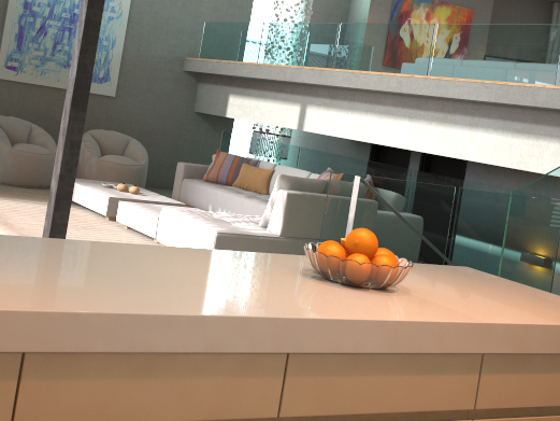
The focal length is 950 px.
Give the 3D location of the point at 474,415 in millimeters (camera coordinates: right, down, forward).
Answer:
(506, 526, 2579)

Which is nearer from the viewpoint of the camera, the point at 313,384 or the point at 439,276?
the point at 313,384

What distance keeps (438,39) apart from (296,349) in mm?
7958

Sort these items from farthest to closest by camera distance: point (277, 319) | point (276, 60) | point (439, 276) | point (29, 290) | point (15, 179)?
point (276, 60), point (15, 179), point (439, 276), point (277, 319), point (29, 290)

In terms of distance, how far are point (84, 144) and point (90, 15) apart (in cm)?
586

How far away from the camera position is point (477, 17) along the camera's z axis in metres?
16.2

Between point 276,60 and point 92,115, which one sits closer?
point 276,60

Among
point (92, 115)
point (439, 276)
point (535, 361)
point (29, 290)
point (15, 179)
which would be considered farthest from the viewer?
point (92, 115)

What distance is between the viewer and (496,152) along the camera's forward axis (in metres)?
9.06

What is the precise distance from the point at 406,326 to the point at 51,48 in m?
11.2

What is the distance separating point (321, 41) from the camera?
37.3 feet

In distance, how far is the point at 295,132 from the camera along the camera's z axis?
14.8m

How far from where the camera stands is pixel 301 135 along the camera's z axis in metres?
14.7

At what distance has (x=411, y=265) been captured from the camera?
2.76 m

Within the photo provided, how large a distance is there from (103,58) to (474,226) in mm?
6715

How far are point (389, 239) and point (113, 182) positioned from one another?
4.45 metres

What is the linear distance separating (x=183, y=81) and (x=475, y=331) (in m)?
11.8

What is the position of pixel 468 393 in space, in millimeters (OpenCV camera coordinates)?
(479, 461, 2519)

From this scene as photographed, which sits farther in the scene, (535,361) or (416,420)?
(535,361)

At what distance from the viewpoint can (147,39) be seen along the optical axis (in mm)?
13482

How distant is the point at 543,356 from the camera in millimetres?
2656

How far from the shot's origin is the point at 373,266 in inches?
103

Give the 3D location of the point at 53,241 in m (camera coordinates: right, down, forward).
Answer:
(-0.62, 0.08, 2.60)
